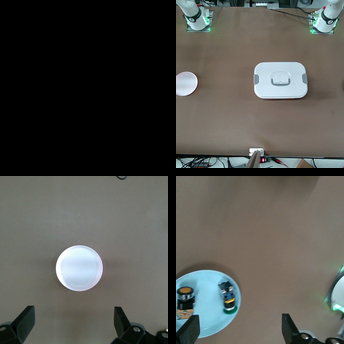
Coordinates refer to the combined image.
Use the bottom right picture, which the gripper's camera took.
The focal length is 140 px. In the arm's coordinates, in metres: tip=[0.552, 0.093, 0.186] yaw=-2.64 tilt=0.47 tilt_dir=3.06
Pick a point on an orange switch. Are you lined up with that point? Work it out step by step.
Orange switch: pixel (185, 302)
Going straight down, the gripper lands at: (213, 265)
Gap right in the image ≈ -0.073 m
Gap up in the image ≈ -0.065 m
Image right, in the arm's axes = (cos(yaw), sin(yaw)) = (cos(-2.64), sin(-2.64)) = (-0.877, -0.481)
Image up, in the arm's axes = (-sin(yaw), cos(yaw)) = (0.481, -0.877)
Move = gap right · image right + gap up · image up = -0.073 · (-0.877, -0.481) + (-0.065) · (0.481, -0.877) = (0.033, 0.092) m
Goal = tip + move = (0.552, 0.093) + (0.033, 0.092) = (0.585, 0.185) m
Length of the move = √(0.033² + 0.092²) = 0.098 m
Lined up (within 0.02 m)? 0.098 ≥ 0.02, so no
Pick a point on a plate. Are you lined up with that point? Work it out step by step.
Plate: pixel (211, 315)
Going straight down, the gripper lands at: (213, 265)
Gap right in the image ≈ -0.022 m
Gap up in the image ≈ -0.136 m
Image right, in the arm's axes = (cos(yaw), sin(yaw)) = (cos(-2.64), sin(-2.64)) = (-0.877, -0.481)
Image up, in the arm's axes = (-sin(yaw), cos(yaw)) = (0.481, -0.877)
Move = gap right · image right + gap up · image up = -0.022 · (-0.877, -0.481) + (-0.136) · (0.481, -0.877) = (-0.046, 0.130) m
Goal = tip + move = (0.552, 0.093) + (-0.046, 0.130) = (0.506, 0.223) m
Length of the move = √((-0.046)² + 0.130²) = 0.138 m
Lined up (within 0.02 m)? 0.138 ≥ 0.02, so no
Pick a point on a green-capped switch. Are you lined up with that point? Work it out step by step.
Green-capped switch: pixel (228, 296)
Going straight down, the gripper lands at: (213, 265)
Gap right in the image ≈ 0.021 m
Gap up in the image ≈ -0.071 m
Image right, in the arm's axes = (cos(yaw), sin(yaw)) = (cos(-2.64), sin(-2.64)) = (-0.877, -0.481)
Image up, in the arm's axes = (-sin(yaw), cos(yaw)) = (0.481, -0.877)
Move = gap right · image right + gap up · image up = 0.021 · (-0.877, -0.481) + (-0.071) · (0.481, -0.877) = (-0.053, 0.052) m
Goal = tip + move = (0.552, 0.093) + (-0.053, 0.052) = (0.499, 0.145) m
Length of the move = √((-0.053)² + 0.052²) = 0.074 m
Lined up (within 0.02 m)? 0.074 ≥ 0.02, so no
